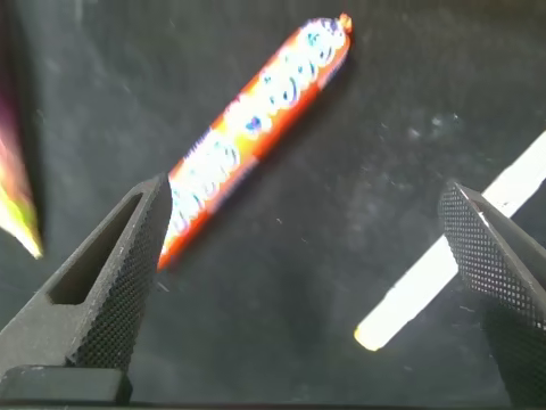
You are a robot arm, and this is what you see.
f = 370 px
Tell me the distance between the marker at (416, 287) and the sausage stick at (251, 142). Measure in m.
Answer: 0.12 metres
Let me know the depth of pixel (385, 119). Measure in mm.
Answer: 199 millimetres
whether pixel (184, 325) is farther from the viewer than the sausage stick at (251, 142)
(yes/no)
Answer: Yes
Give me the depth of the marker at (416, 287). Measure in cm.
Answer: 20 centimetres
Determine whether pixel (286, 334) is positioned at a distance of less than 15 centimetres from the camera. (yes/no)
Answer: No
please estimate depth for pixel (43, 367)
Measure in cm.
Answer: 7 centimetres
